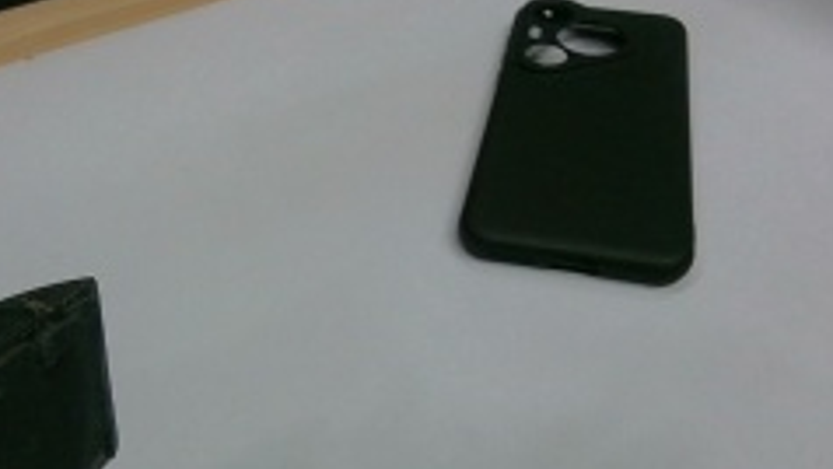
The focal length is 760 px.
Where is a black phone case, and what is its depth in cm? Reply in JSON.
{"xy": [582, 148], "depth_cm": 28.2}
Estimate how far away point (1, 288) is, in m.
0.250
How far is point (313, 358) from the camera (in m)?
0.230
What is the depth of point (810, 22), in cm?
36.0
